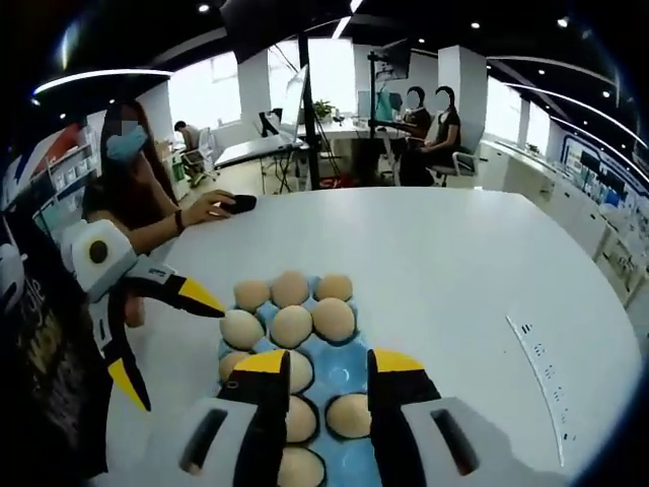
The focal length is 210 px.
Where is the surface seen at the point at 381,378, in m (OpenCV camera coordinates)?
(0.023, 0.054, 0.078)

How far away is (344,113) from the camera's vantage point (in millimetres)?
3586

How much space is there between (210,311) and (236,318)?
0.124 feet

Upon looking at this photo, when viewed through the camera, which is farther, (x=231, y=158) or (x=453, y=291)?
(x=231, y=158)

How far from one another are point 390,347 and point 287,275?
0.463 ft

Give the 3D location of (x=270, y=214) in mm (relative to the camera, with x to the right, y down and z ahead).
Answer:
(-129, -82, 459)

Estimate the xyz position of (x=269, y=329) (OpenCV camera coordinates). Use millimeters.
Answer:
(-60, 79, 201)

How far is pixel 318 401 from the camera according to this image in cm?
14.0

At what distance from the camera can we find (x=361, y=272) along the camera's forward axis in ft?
1.008

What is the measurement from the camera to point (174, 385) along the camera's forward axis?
16.3 centimetres

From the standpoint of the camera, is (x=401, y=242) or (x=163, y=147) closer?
(x=401, y=242)

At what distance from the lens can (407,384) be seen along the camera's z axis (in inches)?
2.82

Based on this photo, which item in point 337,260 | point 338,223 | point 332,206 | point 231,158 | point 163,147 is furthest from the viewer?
point 163,147

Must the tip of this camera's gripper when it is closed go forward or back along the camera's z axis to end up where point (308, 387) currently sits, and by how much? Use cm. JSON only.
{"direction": "forward", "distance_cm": 2.3}

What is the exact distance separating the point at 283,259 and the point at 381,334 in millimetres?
191

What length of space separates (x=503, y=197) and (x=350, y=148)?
175.3 centimetres

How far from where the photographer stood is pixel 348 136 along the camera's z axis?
176.7 cm

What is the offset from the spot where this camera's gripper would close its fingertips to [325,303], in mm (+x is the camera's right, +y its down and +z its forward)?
(-14, -6, 70)

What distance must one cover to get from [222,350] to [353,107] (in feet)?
14.898

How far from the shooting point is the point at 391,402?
6.2cm

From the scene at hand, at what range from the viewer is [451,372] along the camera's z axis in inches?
6.95

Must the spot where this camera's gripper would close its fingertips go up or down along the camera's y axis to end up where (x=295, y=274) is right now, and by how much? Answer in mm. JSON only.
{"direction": "up", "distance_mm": 30}

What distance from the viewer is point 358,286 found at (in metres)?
0.286

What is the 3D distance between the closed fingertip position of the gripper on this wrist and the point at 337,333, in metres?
0.064

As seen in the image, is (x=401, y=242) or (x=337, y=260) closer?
(x=337, y=260)

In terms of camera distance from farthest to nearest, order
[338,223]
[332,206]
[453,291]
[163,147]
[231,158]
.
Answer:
[163,147] → [231,158] → [332,206] → [338,223] → [453,291]

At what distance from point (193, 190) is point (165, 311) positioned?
138.90 inches
